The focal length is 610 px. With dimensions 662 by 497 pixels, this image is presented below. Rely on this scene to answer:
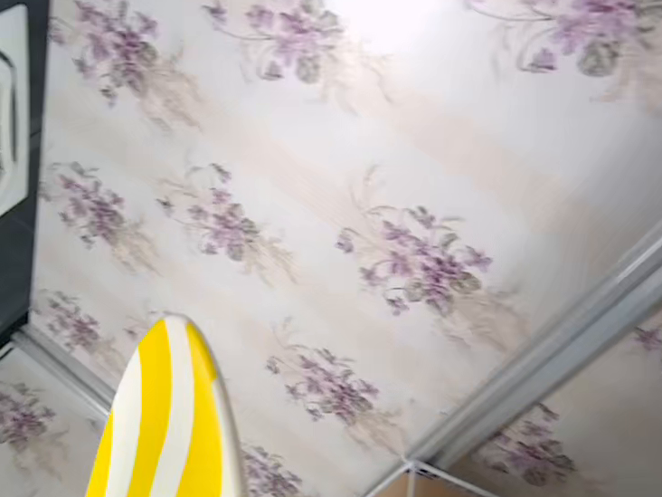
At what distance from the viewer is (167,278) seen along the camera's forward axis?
71.9 cm

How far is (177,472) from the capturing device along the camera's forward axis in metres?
0.14

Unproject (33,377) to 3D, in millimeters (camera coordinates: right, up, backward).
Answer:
(-466, -189, -883)

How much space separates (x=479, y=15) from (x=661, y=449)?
14.93 inches

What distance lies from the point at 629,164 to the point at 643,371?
0.17 meters

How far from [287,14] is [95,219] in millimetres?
357

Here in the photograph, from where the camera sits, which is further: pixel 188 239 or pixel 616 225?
pixel 188 239

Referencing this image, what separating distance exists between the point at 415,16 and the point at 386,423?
0.40 m

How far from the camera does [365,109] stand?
52.1cm

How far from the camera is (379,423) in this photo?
2.278 feet

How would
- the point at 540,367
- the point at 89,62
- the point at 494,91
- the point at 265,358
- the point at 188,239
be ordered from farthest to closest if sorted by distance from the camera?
1. the point at 265,358
2. the point at 188,239
3. the point at 89,62
4. the point at 540,367
5. the point at 494,91

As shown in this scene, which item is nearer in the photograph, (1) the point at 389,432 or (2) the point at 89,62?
(2) the point at 89,62

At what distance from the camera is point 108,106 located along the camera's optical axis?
626 mm

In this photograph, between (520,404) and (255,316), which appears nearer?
(520,404)

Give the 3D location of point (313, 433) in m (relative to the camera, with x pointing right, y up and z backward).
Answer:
(-0.025, -0.218, -0.753)

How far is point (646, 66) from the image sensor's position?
1.440ft

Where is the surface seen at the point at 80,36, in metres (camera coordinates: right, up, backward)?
(-0.252, 0.195, -0.599)

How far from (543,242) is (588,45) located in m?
0.14

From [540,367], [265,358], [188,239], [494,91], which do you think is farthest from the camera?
[265,358]

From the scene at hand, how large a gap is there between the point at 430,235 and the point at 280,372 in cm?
26.7

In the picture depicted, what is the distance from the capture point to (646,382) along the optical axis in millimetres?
541

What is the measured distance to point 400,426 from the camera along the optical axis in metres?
0.68

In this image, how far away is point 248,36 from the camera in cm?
53.0
